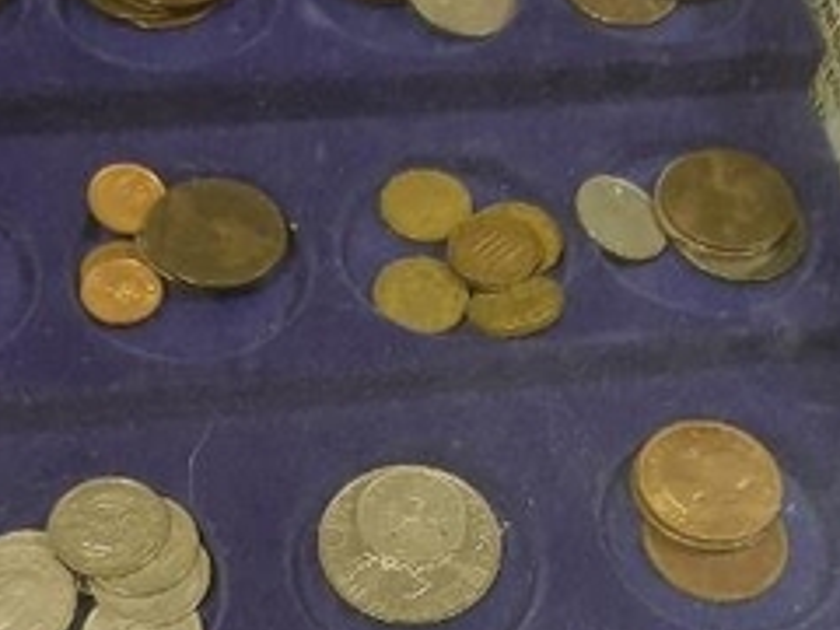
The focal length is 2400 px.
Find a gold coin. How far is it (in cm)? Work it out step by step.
Position in the image: (708, 484)
Endpoints: (631, 463), (782, 505)
Span in the image = √((782 − 631)² + (505 − 463)²) = 157 px
True span ≈ 3.0 cm
Distance from the camera = focal length × true span / span in the image = 2400 × 3.0 / 157 = 45.9 cm
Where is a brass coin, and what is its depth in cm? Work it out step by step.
Position in the image: (215, 236)
Endpoints: (138, 236), (288, 236)
Span in the image = 288 − 138 = 150 px
True span ≈ 3.0 cm
Distance from the camera = focal length × true span / span in the image = 2400 × 3.0 / 150 = 48.0 cm
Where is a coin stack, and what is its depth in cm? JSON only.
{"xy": [99, 572], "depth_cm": 44.4}
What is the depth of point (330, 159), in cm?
49.8
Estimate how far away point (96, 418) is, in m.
0.47
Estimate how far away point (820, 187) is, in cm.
50.1
